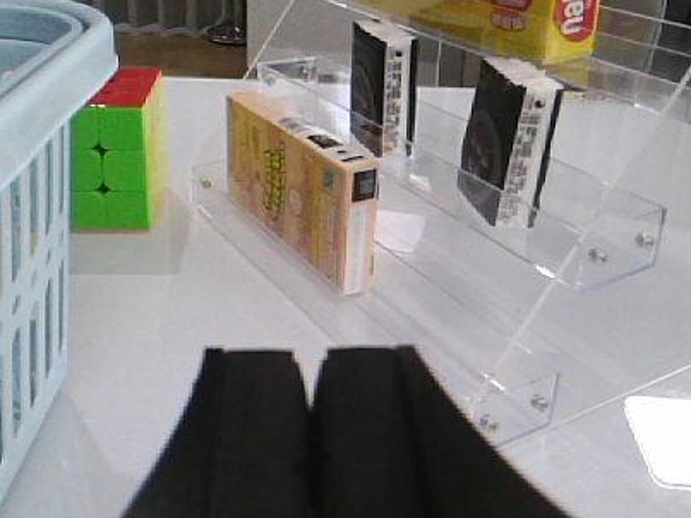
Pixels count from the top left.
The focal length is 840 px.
depth reading for pixel 477,487: 8.4 cm
pixel 660,357 depth value: 48.0 cm
straight-line distance the colour cube near 115,150 to pixel 660,357: 34.9 cm
